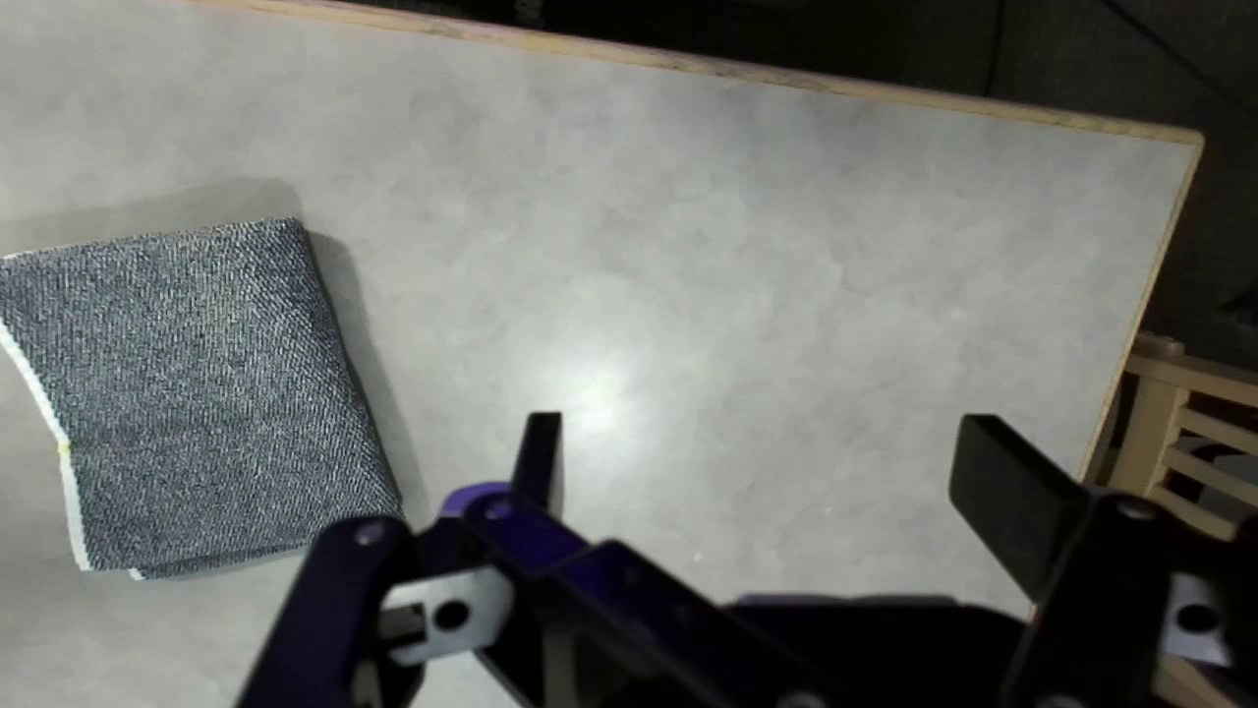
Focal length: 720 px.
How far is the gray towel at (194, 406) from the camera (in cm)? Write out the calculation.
Physical span ≈ 24.4 cm
Edge pixels: (136, 237), (248, 559)
Span in pixels = sqrt((248 - 136)^2 + (559 - 237)^2) = 341 px
Depth = focal length * physical span / span in pixels = 720 * 24.4 / 341 = 51.5 cm
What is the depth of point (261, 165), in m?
0.480
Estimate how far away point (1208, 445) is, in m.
0.889
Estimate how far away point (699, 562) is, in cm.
64.6
